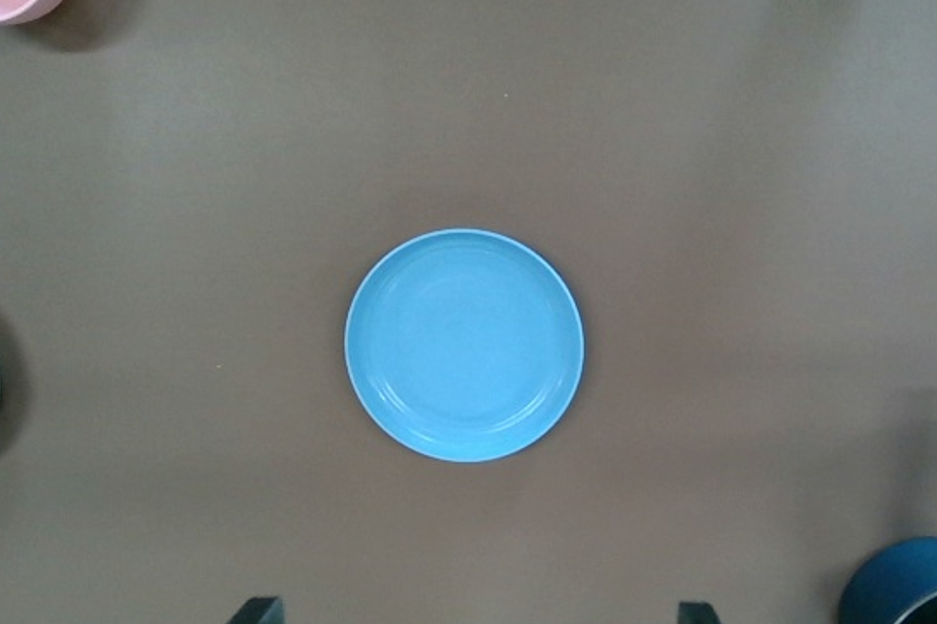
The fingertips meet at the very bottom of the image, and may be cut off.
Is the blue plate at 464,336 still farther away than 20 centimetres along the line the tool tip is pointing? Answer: yep
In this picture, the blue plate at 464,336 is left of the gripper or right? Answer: left
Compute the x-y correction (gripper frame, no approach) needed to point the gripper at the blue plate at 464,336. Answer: 4.2 centimetres to the left / 4.5 centimetres up
